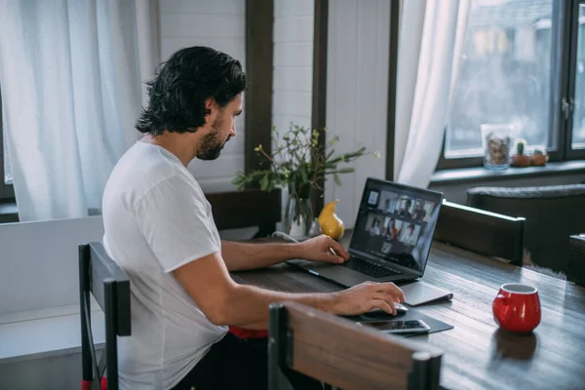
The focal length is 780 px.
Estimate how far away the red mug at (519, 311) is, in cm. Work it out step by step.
Edges: (516, 283), (516, 332)
Actual size ≈ 10.9 cm
Size in pixels = 332 − 283 = 49 px
Depth = focal length × actual size / size in pixels = 780 × 10.9 / 49 = 173.5 cm
